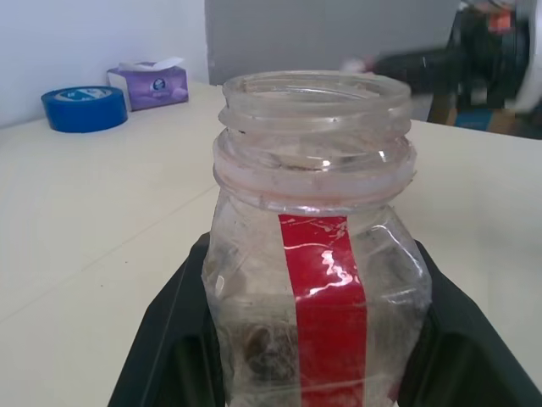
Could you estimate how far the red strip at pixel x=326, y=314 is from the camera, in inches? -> 2.3 inches
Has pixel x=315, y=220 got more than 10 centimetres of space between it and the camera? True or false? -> false
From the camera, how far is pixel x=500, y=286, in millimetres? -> 245 millimetres
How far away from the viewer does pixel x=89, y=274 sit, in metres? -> 0.251 metres
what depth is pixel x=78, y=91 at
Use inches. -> 21.7 inches
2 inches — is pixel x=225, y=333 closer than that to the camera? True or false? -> false
